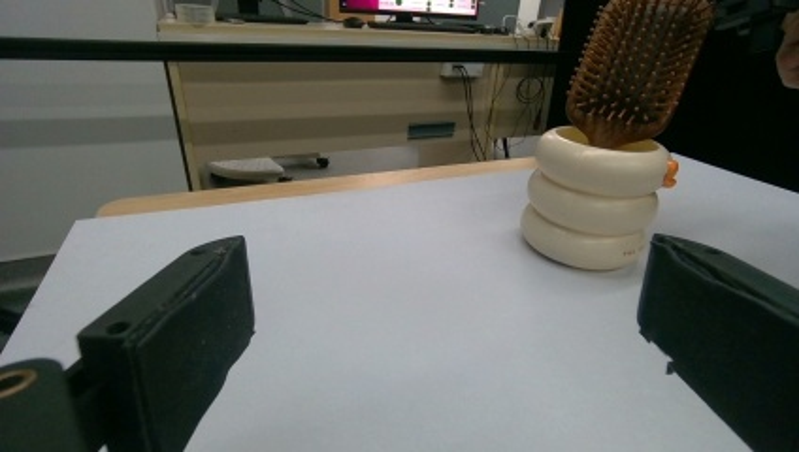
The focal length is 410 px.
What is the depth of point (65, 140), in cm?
114.5
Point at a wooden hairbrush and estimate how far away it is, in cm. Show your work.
Pixel: (647, 34)
Edge pixels: (586, 45), (683, 87)
Span in pixels = √((683 − 586)² + (87 − 45)²) = 106 px
Actual span ≈ 8.2 cm
Depth = focal length × actual span / span in pixels = 410 × 8.2 / 106 = 31.7 cm
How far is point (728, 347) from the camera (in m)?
0.072
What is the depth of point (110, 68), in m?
1.126
